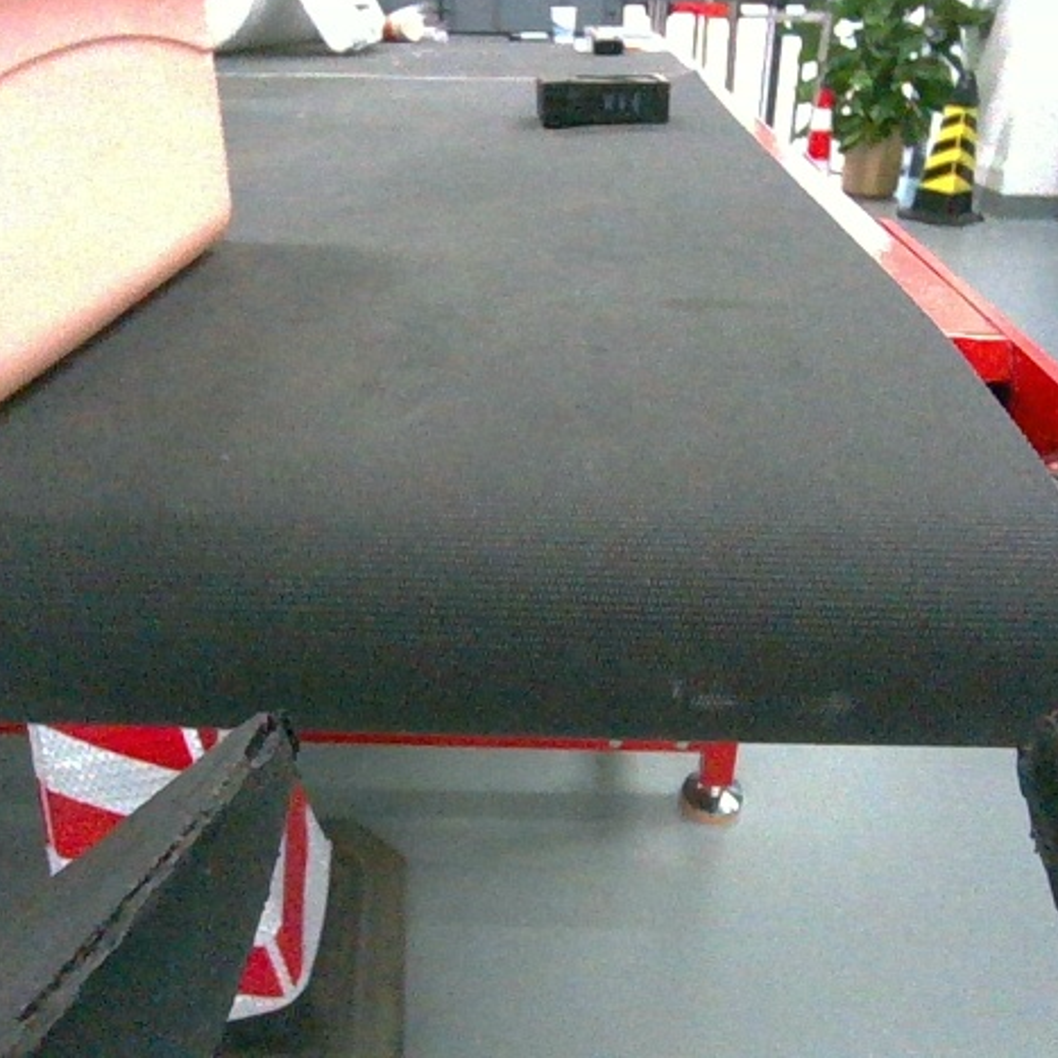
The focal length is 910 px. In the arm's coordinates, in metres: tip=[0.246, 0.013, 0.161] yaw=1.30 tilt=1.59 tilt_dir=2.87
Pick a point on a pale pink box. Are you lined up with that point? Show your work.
Pale pink box: pixel (12, 177)
Where the gripper would land if lowered vertically: below the picture
Error right in the picture ≈ -0.195 m
Error up in the picture ≈ 0.231 m
Picture right, in the arm's axes = (cos(yaw), sin(yaw)) = (cos(1.30), sin(1.30)) = (0.267, 0.964)
Picture up, in the arm's axes = (-sin(yaw), cos(yaw)) = (-0.964, 0.267)
Move = error right × picture right + error up × picture up = -0.195 × (0.267, 0.964) + 0.231 × (-0.964, 0.267) = (-0.275, -0.126) m
Goal = tip + move = (0.246, 0.013) + (-0.275, -0.126) = (-0.029, -0.113) m
Distance to move = √((-0.275)² + (-0.126)²) = 0.302 m
Lined up (within 0.02 m)? 0.302 ≥ 0.02, so no
